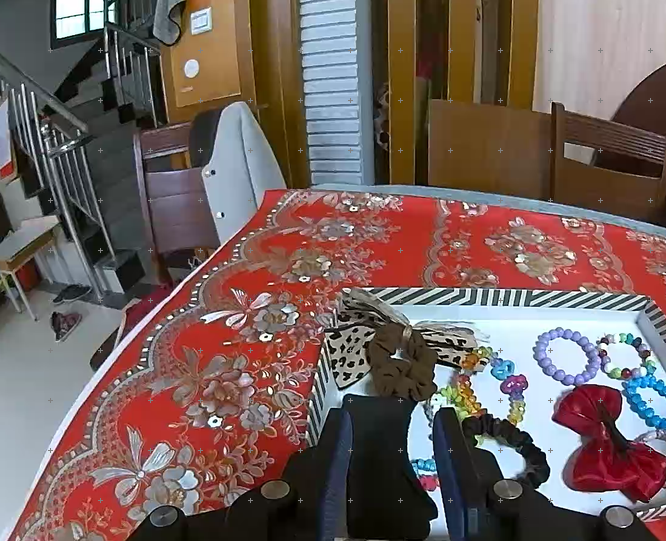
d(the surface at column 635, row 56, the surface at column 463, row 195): 0.886 metres
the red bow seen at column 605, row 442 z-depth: 0.185 metres
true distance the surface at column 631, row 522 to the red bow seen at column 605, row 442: 0.201 metres
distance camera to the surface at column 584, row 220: 0.507 metres
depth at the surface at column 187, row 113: 1.168 metres
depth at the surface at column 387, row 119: 1.171 metres
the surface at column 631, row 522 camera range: 0.043 metres
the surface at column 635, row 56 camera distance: 0.734 metres
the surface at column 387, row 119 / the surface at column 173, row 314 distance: 1.008 metres
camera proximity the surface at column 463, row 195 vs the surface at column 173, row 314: the surface at column 173, row 314
